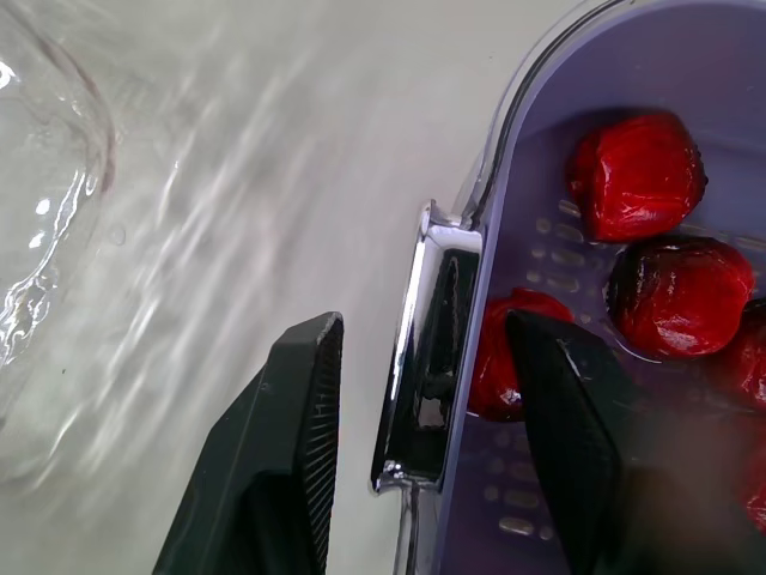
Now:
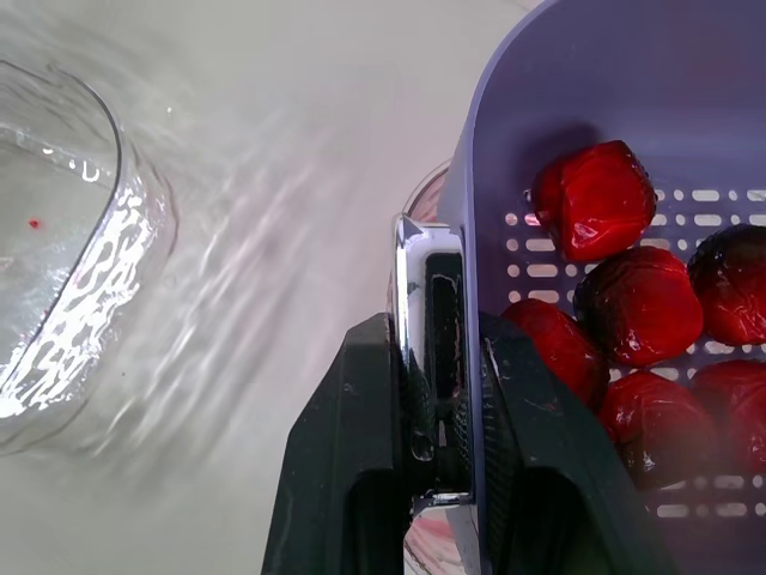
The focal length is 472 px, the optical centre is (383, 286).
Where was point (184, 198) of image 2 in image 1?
[126, 107]
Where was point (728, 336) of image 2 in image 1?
out of view
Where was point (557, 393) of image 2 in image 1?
on the gripper
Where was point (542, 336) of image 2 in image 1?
moved
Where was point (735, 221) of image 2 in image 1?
out of view
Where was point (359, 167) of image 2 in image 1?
[384, 42]
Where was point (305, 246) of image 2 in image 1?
[311, 168]
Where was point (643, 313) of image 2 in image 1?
moved
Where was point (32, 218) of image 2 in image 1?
out of view
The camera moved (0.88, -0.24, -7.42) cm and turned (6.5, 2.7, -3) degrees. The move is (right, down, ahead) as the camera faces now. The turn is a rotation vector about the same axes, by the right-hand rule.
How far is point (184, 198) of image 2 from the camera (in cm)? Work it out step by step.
Same point in image 1: (126, 107)
Lens distortion: small
Corrected for the turn = (126, 107) rotated by (-6.5, -2.7, 3) degrees = (115, 149)
Disparity in x = 115 - 184 = -69 px
Pixels from centre = 115 - 383 = -268 px
Depth = (focal length · move right - pixels from centre · move ahead) / disparity = (472 · 0.88 - (-268) · (-7.42)) / (-69) = (415.36 - 1988.56) / (-69) = -1573.2 / (-69) = 22.8 cm
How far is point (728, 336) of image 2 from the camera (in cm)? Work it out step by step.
Same point in image 1: out of view, so can't triangulate
Depth ≈ 12.6 cm
